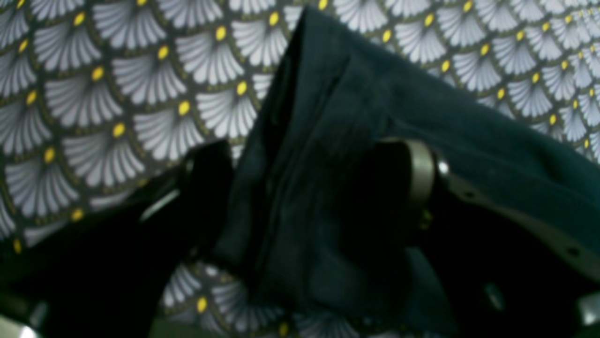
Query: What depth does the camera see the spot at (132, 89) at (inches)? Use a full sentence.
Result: In camera coordinates, the spot at (132, 89) has a depth of 4.5 inches.
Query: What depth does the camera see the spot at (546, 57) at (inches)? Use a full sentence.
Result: In camera coordinates, the spot at (546, 57) has a depth of 6.0 inches.
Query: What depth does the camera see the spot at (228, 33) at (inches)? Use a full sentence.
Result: In camera coordinates, the spot at (228, 33) has a depth of 4.8 inches.
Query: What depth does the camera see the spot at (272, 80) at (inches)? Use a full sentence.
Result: In camera coordinates, the spot at (272, 80) has a depth of 4.8 inches.
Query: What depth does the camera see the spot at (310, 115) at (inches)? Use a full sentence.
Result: In camera coordinates, the spot at (310, 115) has a depth of 4.2 inches.
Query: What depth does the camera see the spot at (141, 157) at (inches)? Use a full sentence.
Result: In camera coordinates, the spot at (141, 157) has a depth of 4.4 inches.
